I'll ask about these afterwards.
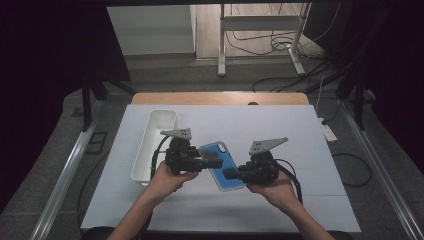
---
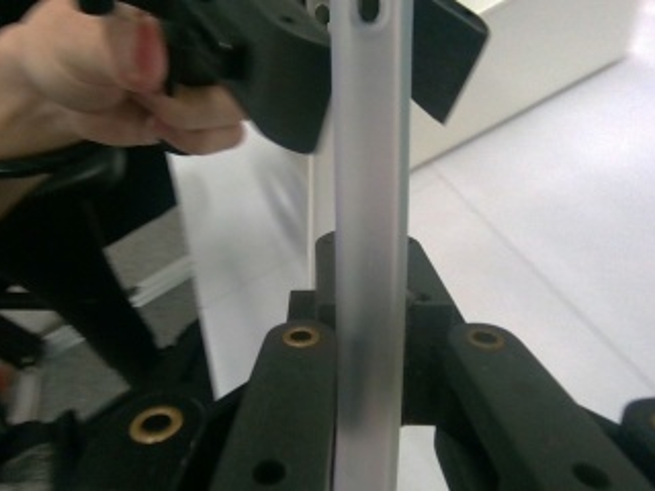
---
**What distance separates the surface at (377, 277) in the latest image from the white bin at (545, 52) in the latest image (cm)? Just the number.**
29.8

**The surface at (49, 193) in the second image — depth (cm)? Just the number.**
34.7

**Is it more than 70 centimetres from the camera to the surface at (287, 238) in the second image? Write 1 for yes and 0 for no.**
0

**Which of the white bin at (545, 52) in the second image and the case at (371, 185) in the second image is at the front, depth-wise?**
case

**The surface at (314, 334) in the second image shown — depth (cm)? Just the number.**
7.4

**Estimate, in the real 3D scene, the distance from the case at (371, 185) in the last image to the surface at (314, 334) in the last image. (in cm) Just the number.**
2.6

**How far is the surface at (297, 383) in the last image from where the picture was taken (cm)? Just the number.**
6.2

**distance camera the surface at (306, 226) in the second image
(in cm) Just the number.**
34.1

